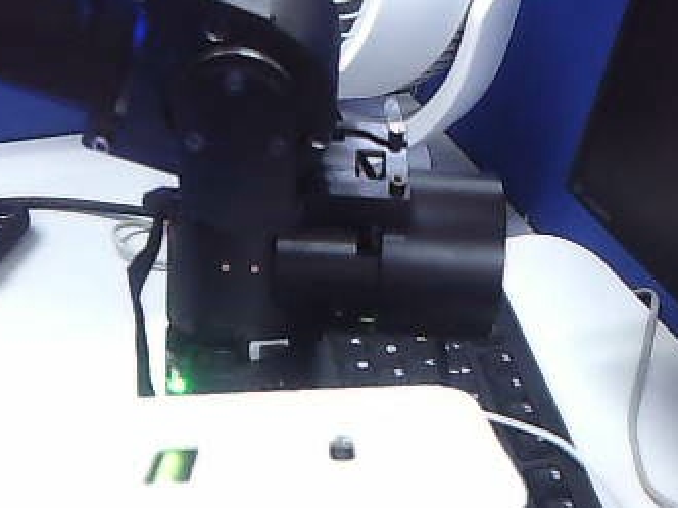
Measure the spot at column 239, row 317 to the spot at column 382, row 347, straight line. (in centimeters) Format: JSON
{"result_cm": 23.7}

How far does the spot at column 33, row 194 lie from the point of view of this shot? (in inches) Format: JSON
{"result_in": 29.0}

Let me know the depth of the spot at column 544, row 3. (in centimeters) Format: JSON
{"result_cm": 71.1}

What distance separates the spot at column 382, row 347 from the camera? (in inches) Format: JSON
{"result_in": 21.4}

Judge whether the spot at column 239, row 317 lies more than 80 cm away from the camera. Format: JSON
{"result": false}

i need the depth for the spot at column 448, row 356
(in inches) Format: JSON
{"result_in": 21.2}

